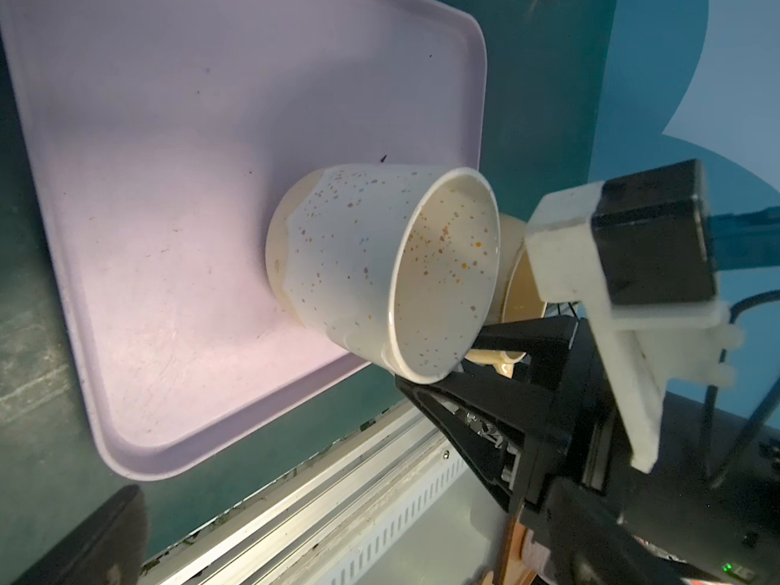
What is the lilac tray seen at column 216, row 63's position relative to the fingertips, in the tool frame? (Unit: cm) Answer in a sentence. -> Getting the fingertips onto the lilac tray requires moving 5.4 centimetres to the left, 8.5 centimetres up and 13.4 centimetres forward.
so is the speckled mug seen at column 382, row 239 left of the tool tip or what
Reply YES or NO. -> NO.
Do the fingers need to come up or go down in the wrist cam's view to aim at the speckled mug? Answer in a sentence. -> For pointing at the speckled mug, the required shift in the wrist image is up.
Is the gripper going to be short of the speckled mug even after moving 13 centimetres in the direction it points? Reply YES or NO. -> NO.
